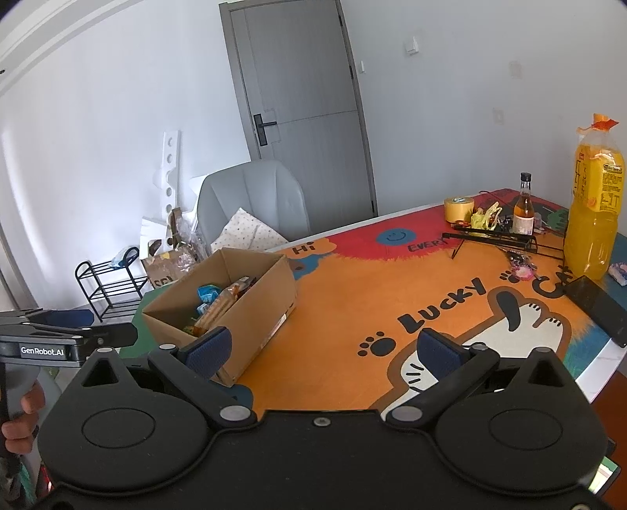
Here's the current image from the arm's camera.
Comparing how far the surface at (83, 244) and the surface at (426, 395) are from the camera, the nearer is the surface at (426, 395).
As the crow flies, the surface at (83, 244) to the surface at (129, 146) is 92 centimeters.
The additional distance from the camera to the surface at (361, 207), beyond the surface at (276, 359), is 196 centimeters.
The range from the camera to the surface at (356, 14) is 147 centimeters.
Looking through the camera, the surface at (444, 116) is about 116 centimeters away.
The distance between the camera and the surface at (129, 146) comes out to 166 centimeters.
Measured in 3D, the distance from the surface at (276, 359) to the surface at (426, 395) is 37 centimeters.
